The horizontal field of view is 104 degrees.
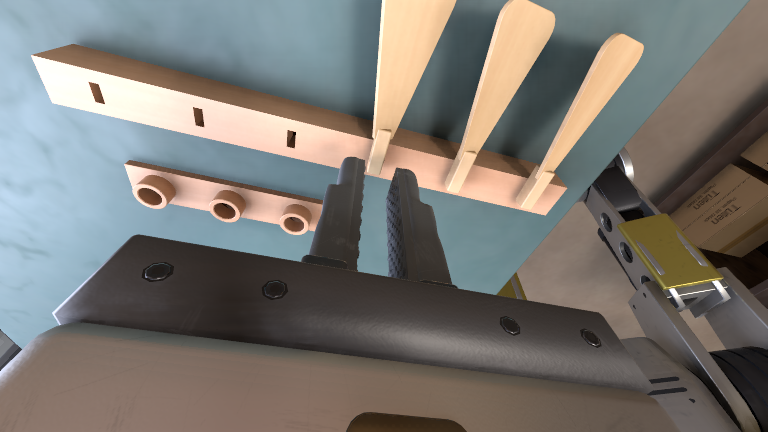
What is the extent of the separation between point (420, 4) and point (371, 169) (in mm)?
81

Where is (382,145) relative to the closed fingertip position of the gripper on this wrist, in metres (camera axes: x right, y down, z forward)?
(0.003, -0.021, 0.013)

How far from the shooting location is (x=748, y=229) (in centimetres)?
100.7

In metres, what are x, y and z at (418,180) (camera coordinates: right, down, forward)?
(0.022, -0.023, 0.191)

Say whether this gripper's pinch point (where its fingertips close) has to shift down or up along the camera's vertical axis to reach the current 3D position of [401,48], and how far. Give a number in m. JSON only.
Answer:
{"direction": "up", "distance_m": 0.059}

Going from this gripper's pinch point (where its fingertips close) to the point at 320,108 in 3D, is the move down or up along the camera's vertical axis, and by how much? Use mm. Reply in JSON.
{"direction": "up", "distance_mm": 49}

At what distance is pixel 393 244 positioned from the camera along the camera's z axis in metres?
0.114

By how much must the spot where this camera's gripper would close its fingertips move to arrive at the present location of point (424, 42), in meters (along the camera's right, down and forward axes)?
(0.023, -0.064, -0.010)

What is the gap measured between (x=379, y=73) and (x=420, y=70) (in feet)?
0.077

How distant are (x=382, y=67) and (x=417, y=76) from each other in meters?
0.022

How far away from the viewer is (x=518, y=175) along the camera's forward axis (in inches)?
7.43

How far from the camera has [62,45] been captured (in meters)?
0.166

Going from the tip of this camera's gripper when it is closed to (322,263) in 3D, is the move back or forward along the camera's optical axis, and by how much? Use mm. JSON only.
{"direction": "back", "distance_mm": 73}

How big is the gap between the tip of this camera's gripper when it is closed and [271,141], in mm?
70

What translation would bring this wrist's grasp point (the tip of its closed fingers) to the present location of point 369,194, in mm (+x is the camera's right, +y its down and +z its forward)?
(-7, 2, 79)

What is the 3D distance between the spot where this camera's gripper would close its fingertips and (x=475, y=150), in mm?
63

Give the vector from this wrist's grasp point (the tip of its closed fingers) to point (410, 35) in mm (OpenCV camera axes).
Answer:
(16, -64, -15)

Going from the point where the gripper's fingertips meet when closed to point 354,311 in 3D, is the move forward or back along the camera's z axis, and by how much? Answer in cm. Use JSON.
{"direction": "back", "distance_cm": 9.3}

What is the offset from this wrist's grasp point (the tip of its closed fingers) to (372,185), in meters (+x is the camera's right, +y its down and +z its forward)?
(-0.005, -0.005, 0.073)

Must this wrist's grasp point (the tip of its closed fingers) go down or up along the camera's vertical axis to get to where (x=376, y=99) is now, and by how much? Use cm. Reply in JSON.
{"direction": "up", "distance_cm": 4.0}
